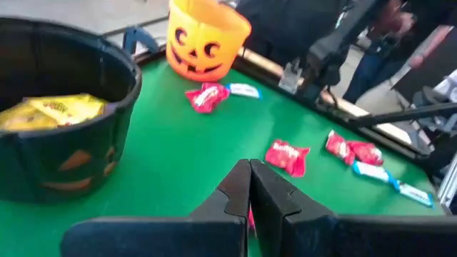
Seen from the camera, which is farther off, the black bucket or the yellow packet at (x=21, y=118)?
The black bucket is further.

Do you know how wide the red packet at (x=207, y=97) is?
Probably around 0.077 m.

